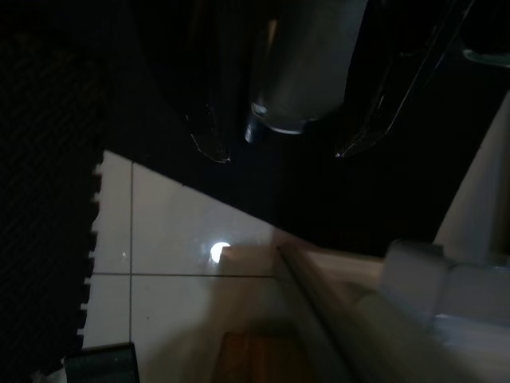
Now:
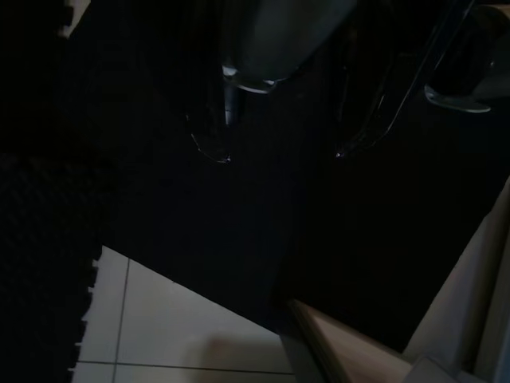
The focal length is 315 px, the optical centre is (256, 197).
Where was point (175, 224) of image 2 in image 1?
[176, 120]
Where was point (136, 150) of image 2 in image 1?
[126, 41]
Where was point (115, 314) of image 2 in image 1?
[124, 223]
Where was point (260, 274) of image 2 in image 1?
[271, 170]
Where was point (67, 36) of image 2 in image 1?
out of view
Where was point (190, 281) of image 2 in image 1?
[198, 181]
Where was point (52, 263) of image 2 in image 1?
[48, 151]
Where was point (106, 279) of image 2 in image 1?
[111, 185]
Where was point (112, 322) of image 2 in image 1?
[123, 232]
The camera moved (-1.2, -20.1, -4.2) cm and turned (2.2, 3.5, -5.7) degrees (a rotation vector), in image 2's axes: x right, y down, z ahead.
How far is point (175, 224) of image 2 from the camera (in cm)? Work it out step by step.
Same point in image 1: (176, 120)
Lens distortion: small
Without the rotation = (176, 120) rotated by (-2.2, -3.5, 5.7) degrees = (164, 123)
Parallax in y = 123 - 224 = -101 px
Pixels from centre = 123 - 197 = -74 px
Depth = (focal length * move down - pixels from centre * move ahead) / parallax = (315 * (-20.1) - (-74) * (-4.2)) / (-101) = (-6331.5 - 310.8) / (-101) = -6642.3 / (-101) = 65.8 cm
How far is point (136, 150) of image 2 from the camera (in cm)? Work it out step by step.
Same point in image 1: (126, 41)
Lens distortion: small
Without the rotation = (126, 41) rotated by (-2.2, -3.5, 5.7) degrees = (122, 39)
Parallax in y = 39 - 150 = -111 px
Pixels from centre = 39 - 197 = -158 px
Depth = (focal length * move down - pixels from centre * move ahead) / parallax = (315 * (-20.1) - (-158) * (-4.2)) / (-111) = (-6331.5 - 663.6) / (-111) = -6995.1 / (-111) = 63.0 cm
